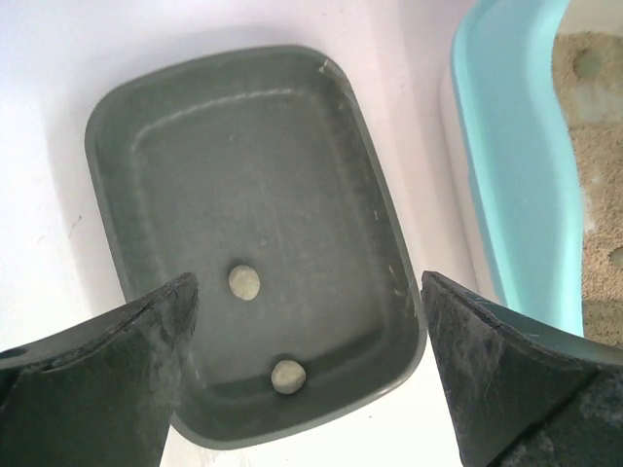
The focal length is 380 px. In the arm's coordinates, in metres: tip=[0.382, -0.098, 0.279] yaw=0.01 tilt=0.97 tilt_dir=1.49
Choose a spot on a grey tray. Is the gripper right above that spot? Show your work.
Grey tray: at (232, 160)
Where the gripper would land: (282, 273)
Offset right in the picture ≈ -0.054 m
Offset up in the picture ≈ 0.123 m
Picture right, in the arm's axes = (cos(yaw), sin(yaw)) = (cos(0.01), sin(0.01)) = (1.000, 0.010)
Picture up, in the arm's axes = (-sin(yaw), cos(yaw)) = (-0.010, 1.000)
Move = offset right × picture right + offset up × picture up = -0.054 × (1.000, 0.010) + 0.123 × (-0.010, 1.000) = (-0.055, 0.122) m
Goal = tip + move = (0.382, -0.098) + (-0.055, 0.122) = (0.327, 0.024) m
Distance to move = √((-0.055)² + 0.122²) = 0.134 m
Lined up (within 0.02 m)? 0.134 ≥ 0.02, so no
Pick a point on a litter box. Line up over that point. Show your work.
Litter box: at (509, 143)
Where the gripper would land: (282, 273)
Offset right in the picture ≈ 0.189 m
Offset up in the picture ≈ 0.109 m
Picture right, in the arm's axes = (cos(yaw), sin(yaw)) = (cos(0.01), sin(0.01)) = (1.000, 0.010)
Picture up, in the arm's axes = (-sin(yaw), cos(yaw)) = (-0.010, 1.000)
Move = offset right × picture right + offset up × picture up = 0.189 × (1.000, 0.010) + 0.109 × (-0.010, 1.000) = (0.188, 0.111) m
Goal = tip + move = (0.382, -0.098) + (0.188, 0.111) = (0.570, 0.013) m
Distance to move = √(0.188² + 0.111²) = 0.218 m
Already lined up (within 0.02 m)? 0.218 ≥ 0.02, so no
